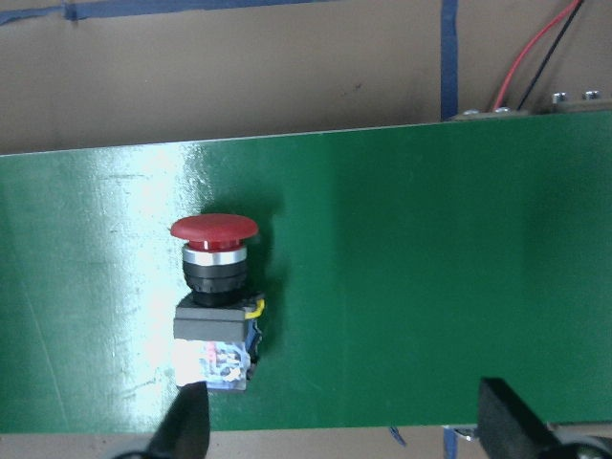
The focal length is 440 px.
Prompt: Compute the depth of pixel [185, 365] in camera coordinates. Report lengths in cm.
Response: 20.2

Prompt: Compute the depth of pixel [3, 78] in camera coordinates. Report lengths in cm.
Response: 29.2

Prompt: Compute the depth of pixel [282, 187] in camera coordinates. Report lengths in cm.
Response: 22.0

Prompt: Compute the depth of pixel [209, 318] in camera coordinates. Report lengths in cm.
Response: 19.9

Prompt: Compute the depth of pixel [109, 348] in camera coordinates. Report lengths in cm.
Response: 23.7

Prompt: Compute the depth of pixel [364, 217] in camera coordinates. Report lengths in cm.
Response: 22.0

